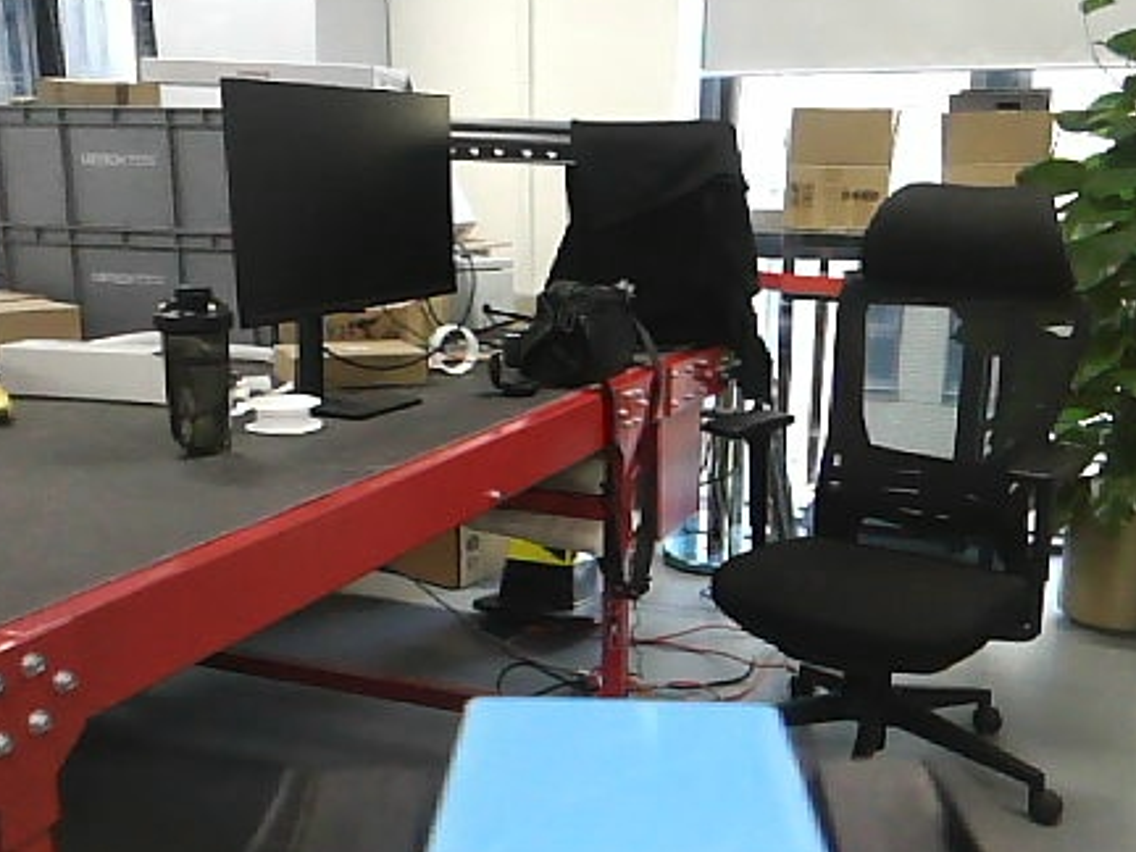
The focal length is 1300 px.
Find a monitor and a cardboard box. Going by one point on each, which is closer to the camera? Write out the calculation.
Monitor: at (337, 169), depth ≈ 184.8 cm
Cardboard box: at (840, 143), depth ≈ 309.9 cm
Compare the depths: 184.8 < 309.9
Closer to the camera: monitor
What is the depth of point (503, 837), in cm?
9.1
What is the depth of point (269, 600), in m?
1.355
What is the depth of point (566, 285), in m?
2.099
